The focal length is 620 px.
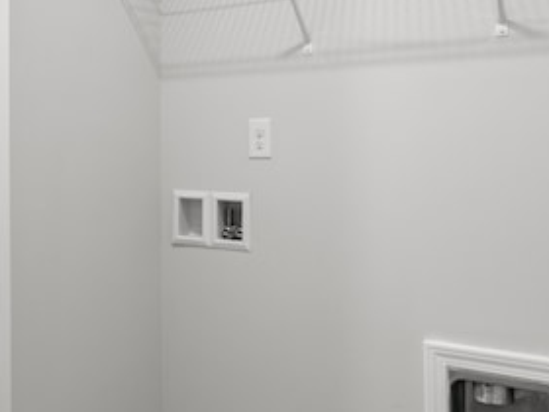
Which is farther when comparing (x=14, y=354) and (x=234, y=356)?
(x=234, y=356)

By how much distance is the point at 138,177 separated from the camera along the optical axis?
6.48 feet

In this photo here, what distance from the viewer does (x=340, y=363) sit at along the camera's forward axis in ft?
6.16

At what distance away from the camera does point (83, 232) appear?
175cm

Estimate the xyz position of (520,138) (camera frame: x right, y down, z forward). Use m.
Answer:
(0.60, -0.17, 1.62)

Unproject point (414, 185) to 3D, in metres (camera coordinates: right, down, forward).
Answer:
(0.37, -0.06, 1.74)

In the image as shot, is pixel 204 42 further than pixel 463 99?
Yes

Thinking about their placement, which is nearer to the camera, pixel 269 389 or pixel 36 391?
pixel 36 391

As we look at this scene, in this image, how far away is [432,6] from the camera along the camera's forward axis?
1.67 metres

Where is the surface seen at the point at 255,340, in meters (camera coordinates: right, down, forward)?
(-0.07, 0.41, 1.99)

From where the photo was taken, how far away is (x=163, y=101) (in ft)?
6.77

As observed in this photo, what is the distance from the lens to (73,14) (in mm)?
1678

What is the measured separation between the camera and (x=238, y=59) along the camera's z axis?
6.30 ft

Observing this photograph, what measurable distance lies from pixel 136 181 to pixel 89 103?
32 centimetres

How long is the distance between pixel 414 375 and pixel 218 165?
824 mm

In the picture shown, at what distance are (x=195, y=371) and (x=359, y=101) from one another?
3.38 ft

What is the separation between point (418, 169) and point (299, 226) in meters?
0.38

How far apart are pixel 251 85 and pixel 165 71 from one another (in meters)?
0.34

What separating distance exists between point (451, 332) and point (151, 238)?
0.95m

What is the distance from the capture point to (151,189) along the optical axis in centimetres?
204

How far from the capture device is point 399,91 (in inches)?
68.3
